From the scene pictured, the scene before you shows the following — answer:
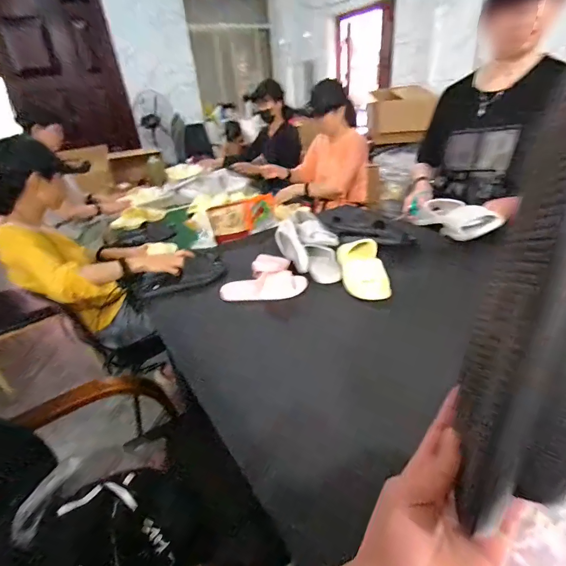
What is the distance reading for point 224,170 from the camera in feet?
6.595

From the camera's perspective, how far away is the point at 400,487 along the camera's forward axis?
8.92 inches

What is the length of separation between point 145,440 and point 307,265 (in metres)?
0.707

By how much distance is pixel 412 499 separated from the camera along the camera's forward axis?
22.1cm

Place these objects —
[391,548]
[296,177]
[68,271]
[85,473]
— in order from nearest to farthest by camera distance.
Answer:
[391,548]
[85,473]
[68,271]
[296,177]

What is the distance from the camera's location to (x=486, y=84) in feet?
3.435

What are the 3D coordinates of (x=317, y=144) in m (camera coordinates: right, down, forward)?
(0.190, -0.763, 1.857)

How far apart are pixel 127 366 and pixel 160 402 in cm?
27.9

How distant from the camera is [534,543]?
0.366 m

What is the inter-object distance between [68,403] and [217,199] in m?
1.319

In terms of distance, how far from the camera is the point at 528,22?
0.877 m

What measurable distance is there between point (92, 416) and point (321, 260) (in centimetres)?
131.5

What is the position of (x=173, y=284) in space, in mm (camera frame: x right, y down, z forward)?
(-335, 5, 1034)

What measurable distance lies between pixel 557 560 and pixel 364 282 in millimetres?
660

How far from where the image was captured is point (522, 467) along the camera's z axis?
0.564 ft

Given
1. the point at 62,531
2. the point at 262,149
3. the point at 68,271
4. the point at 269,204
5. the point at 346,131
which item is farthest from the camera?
the point at 262,149

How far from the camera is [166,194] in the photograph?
2389mm

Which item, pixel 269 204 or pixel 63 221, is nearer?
pixel 269 204

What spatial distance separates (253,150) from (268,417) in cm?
230.7

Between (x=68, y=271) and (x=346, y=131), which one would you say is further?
(x=346, y=131)

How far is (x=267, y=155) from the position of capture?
8.869 feet

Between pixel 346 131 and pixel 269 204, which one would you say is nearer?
pixel 269 204

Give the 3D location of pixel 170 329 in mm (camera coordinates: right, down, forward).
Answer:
(-429, 178, 1292)
